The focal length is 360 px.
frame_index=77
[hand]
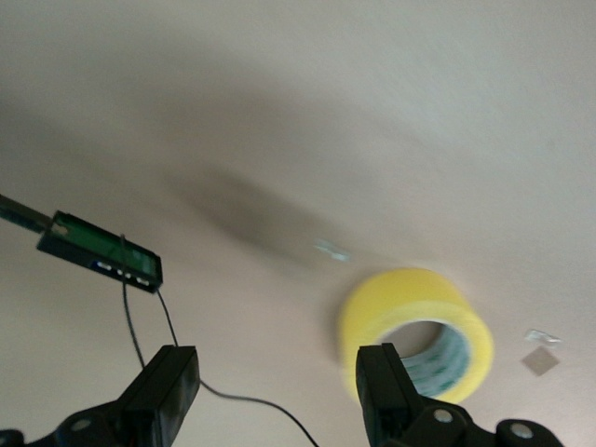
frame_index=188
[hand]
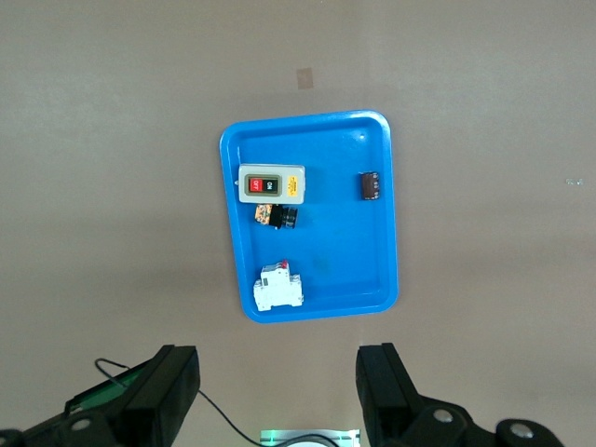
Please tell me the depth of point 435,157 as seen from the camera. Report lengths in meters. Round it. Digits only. 0.58
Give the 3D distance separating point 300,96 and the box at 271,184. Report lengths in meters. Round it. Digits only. 0.15
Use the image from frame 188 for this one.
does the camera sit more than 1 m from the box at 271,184 no
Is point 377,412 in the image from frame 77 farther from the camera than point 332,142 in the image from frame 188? no
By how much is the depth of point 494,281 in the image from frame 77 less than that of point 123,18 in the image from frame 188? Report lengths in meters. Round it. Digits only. 0.24
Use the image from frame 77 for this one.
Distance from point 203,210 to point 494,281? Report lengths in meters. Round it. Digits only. 0.24
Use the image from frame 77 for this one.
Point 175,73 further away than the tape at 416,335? no
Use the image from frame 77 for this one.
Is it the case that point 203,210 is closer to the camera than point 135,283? no
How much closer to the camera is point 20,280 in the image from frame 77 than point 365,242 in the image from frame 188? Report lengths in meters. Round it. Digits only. 0.32
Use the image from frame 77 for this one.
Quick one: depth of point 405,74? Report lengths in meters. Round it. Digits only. 0.24
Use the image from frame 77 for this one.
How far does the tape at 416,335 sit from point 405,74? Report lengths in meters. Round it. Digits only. 0.21
